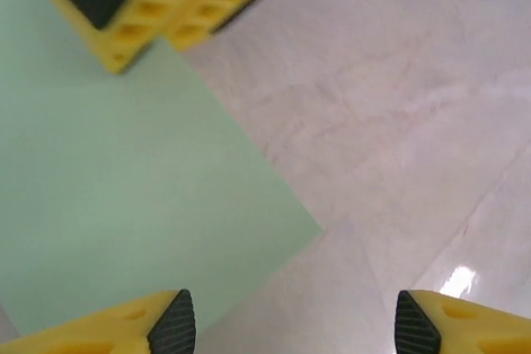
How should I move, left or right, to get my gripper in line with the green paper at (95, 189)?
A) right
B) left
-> B) left
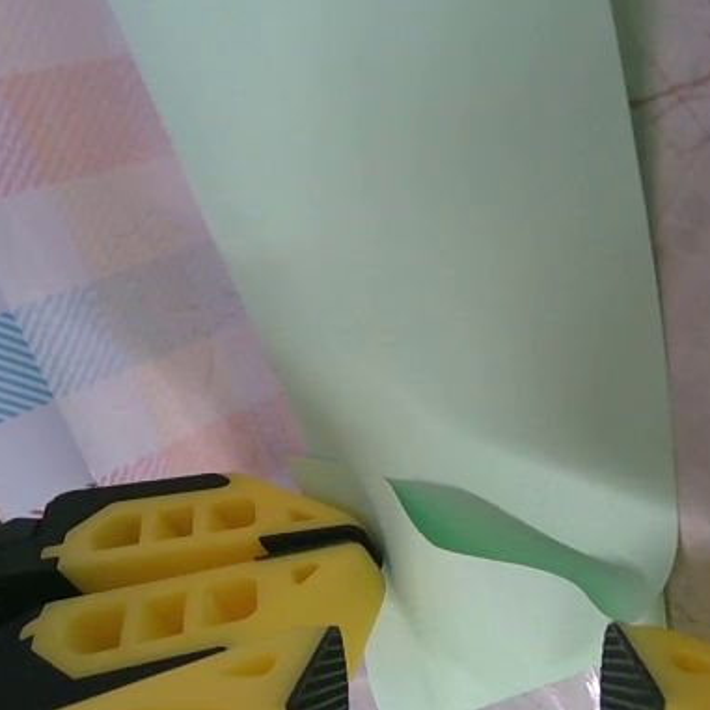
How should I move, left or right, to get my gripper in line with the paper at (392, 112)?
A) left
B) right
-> A) left
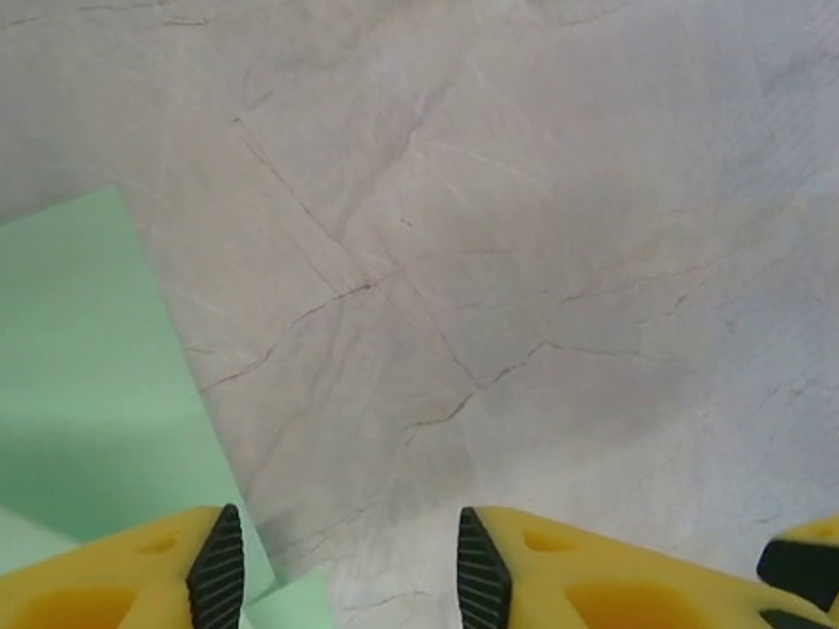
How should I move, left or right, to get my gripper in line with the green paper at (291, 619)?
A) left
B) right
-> A) left
